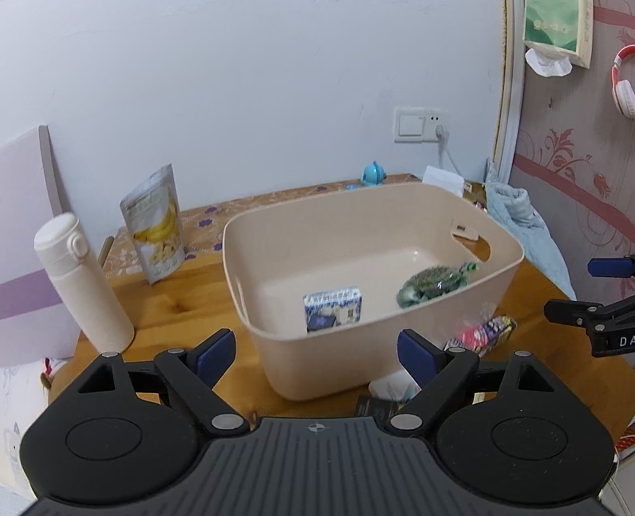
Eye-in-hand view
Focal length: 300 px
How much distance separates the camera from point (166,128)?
520 mm.

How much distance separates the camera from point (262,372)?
308 mm.

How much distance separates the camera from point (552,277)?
500 mm.

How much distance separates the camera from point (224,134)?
572 mm.

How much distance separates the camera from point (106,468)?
37 mm.

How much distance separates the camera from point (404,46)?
563 mm.

